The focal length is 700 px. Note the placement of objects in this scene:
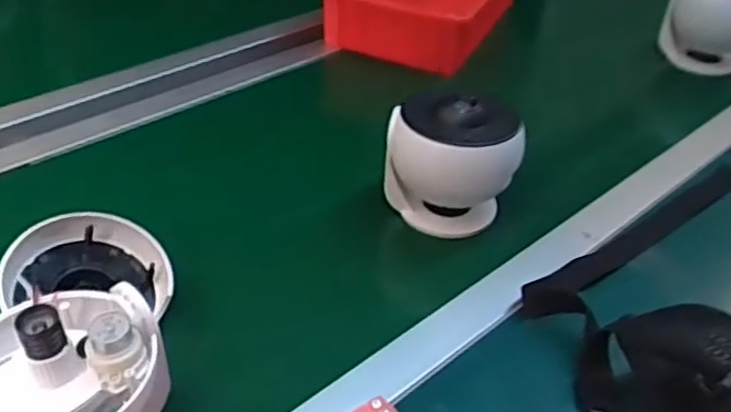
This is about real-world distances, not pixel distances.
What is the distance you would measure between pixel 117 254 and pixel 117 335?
16.4cm

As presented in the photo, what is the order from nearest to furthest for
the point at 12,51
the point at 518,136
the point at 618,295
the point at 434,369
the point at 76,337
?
the point at 76,337
the point at 434,369
the point at 518,136
the point at 618,295
the point at 12,51

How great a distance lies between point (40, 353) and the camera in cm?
39.6

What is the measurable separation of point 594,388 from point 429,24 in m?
0.496

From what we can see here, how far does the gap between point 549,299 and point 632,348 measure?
0.253ft

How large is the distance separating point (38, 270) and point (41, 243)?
0.021 metres

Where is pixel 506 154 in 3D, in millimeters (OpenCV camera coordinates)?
(126, -46, 622)

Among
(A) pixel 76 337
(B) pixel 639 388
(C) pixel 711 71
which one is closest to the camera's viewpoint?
(A) pixel 76 337

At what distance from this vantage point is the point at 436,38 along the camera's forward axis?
2.779 ft

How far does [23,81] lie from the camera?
1433mm

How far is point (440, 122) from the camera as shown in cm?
60.2

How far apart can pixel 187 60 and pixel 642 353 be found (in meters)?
0.679

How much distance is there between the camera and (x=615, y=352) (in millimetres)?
492

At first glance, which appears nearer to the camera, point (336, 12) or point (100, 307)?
point (100, 307)

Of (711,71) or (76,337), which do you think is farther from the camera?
(711,71)

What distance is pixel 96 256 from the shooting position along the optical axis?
55.7 centimetres

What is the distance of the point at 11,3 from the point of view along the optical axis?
1342 millimetres

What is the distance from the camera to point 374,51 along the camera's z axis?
86.9 centimetres

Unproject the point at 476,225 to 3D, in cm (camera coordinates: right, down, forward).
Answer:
(10.2, 1.8, 63.8)

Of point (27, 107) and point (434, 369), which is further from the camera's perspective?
point (27, 107)

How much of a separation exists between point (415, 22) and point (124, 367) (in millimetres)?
561

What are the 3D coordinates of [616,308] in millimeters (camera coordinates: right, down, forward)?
(266, 109, 738)

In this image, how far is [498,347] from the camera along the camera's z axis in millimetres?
521
